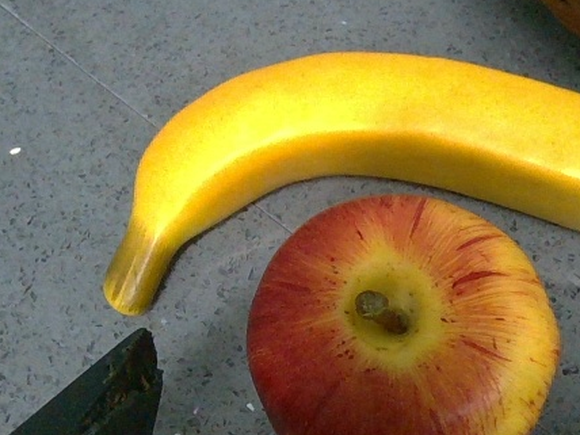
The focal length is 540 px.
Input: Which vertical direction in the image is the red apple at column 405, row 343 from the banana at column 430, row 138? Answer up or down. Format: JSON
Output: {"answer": "down"}
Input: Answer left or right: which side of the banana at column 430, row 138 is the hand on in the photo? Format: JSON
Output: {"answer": "left"}
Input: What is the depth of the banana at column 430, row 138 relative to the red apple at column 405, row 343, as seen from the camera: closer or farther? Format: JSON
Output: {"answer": "farther"}
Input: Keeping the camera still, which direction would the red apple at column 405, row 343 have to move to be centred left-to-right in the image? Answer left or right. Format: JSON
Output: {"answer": "left"}
